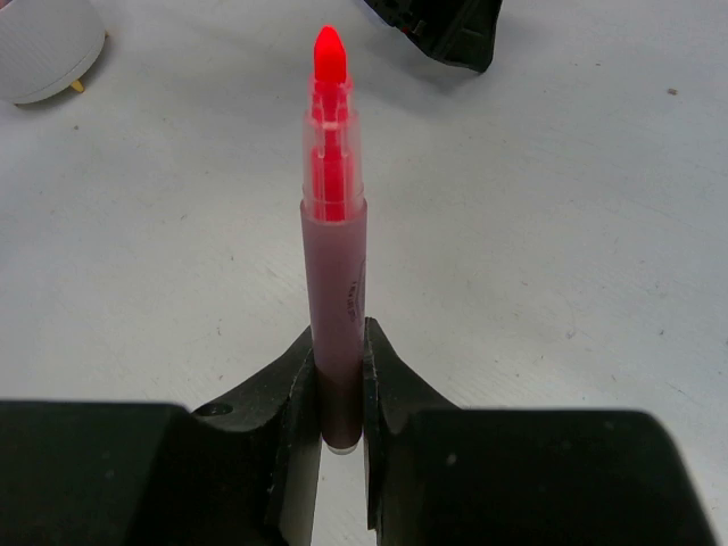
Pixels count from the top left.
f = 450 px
Point (374,386) has a depth from the camera of 9.0 centimeters.
Of point (264,225) and point (603,254), the one sitting further away is point (264,225).
The distance between the lens and point (204,49) is 45.8 centimeters.
